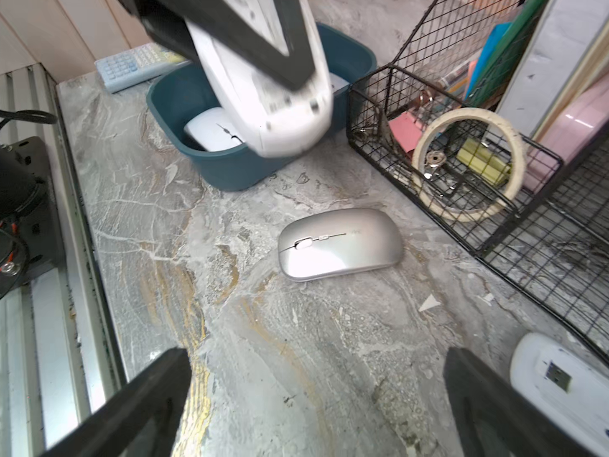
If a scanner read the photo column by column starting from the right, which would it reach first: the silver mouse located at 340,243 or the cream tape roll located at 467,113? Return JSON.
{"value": "the cream tape roll"}
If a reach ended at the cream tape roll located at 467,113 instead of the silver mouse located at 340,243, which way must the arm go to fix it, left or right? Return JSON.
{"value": "left"}
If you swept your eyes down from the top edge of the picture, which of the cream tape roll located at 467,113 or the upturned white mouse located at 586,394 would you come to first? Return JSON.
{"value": "the cream tape roll"}
